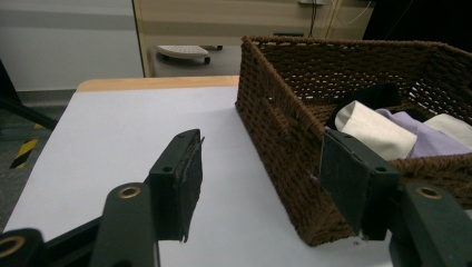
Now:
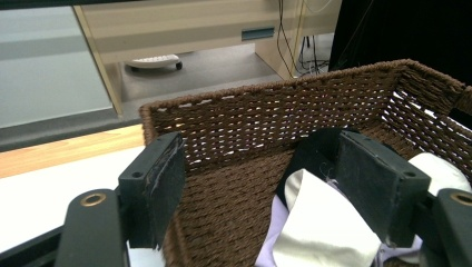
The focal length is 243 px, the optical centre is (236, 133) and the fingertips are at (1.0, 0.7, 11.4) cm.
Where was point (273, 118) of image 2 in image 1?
[327, 72]
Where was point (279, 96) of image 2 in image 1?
[337, 52]
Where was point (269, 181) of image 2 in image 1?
[320, 119]
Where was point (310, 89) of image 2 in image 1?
[360, 52]
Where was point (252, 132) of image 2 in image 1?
[308, 82]
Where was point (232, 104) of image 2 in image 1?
[302, 50]
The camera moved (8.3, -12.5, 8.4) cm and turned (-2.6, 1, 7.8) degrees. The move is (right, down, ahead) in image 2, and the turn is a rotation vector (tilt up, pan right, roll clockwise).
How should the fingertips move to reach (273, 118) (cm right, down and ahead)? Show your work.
Match in image 1: (327, 72)
Lens distortion: small
Corrected for the turn = (327, 72) rotated by (2.6, -1, -7.8) degrees = (313, 49)
Shift in y = 49 − 118 = -69 px
Pixels from centre = 49 − 133 = -84 px
Depth = (focal length × move down − pixels from centre × move ahead) ÷ shift = (243 × (-12.5) − (-84) × 8.4) ÷ (-69) = (-3037.5 − (-705.6)) ÷ (-69) = -2331.9 ÷ (-69) = 33.8 cm
Right of the camera = (x − centre x) × depth ÷ focal length = (273 − 236) × 33.8 ÷ 243 = 5.1 cm
Down from the camera = (y − centre y) × depth ÷ focal length = (118 − 133) × 33.8 ÷ 243 = -2.1 cm
From the fingertips = (right, down, depth) − fingertips = (5.1, -2.1, 33.8) − (1.0, 0.7, 11.4) = (4.1, -2.8, 22.4) cm
Would the fingertips close on that exact spot? no
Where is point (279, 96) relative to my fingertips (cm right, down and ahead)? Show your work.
Match in image 1: (337, 52)
Lens distortion: small
Corrected for the turn = (337, 52) rotated by (2.6, -1, -7.8) degrees = (321, 27)
Shift in y = 27 − 96 = -69 px
Pixels from centre = 27 − 133 = -106 px
Depth = (focal length × move down − pixels from centre × move ahead) ÷ shift = (243 × (-12.5) − (-106) × 8.4) ÷ (-69) = (-3037.5 − (-890.4)) ÷ (-69) = -2147.1 ÷ (-69) = 31.1 cm
Right of the camera = (x − centre x) × depth ÷ focal length = (279 − 236) × 31.1 ÷ 243 = 5.5 cm
Down from the camera = (y − centre y) × depth ÷ focal length = (96 − 133) × 31.1 ÷ 243 = -4.7 cm
From the fingertips = (right, down, depth) − fingertips = (5.5, -4.7, 31.1) − (1.0, 0.7, 11.4) = (4.5, -5.4, 19.7) cm
Would the fingertips close on that exact spot? no
